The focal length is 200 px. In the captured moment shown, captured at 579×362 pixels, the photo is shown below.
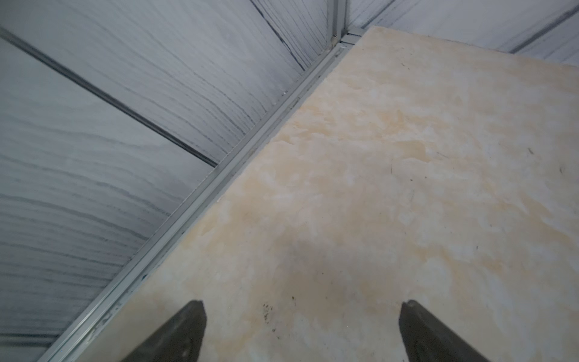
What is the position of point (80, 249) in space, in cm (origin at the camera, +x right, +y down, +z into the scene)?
(-21.3, 5.5, 20.0)

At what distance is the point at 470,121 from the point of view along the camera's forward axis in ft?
0.781

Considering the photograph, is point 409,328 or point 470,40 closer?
point 409,328

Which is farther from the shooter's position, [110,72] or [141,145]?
[141,145]

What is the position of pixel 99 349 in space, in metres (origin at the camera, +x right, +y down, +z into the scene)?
(-0.158, 0.120, 0.162)

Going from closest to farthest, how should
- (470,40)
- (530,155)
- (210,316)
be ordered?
(210,316), (530,155), (470,40)

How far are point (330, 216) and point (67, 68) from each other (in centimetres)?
23.8

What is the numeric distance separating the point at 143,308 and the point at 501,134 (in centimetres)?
39.5

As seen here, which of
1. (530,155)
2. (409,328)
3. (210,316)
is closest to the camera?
(409,328)

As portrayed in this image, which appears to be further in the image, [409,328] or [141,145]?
[141,145]

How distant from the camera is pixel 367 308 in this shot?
0.159m

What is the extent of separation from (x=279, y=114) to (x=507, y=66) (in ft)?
1.052

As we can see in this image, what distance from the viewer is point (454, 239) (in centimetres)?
17.7

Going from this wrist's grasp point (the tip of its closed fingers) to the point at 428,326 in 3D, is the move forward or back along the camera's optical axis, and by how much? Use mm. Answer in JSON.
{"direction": "back", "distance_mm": 22}

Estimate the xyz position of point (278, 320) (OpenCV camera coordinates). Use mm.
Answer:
(-13, 97, 160)

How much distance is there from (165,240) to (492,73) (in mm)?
464

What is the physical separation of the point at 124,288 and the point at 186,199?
0.350ft

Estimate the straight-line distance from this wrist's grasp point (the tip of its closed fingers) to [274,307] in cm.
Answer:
8.2

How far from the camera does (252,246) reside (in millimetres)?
191

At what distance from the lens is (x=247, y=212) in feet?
0.686

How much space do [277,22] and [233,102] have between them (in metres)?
0.124

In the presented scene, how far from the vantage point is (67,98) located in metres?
0.158

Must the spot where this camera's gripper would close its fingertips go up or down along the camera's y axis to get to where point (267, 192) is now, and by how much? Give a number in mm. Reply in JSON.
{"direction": "up", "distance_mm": 47}

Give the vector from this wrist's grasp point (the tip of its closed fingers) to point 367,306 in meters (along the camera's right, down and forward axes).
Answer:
(0.056, 0.035, 0.064)

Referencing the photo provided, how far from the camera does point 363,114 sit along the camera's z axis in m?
0.260

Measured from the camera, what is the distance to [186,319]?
0.079 meters

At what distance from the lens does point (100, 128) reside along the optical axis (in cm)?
18.0
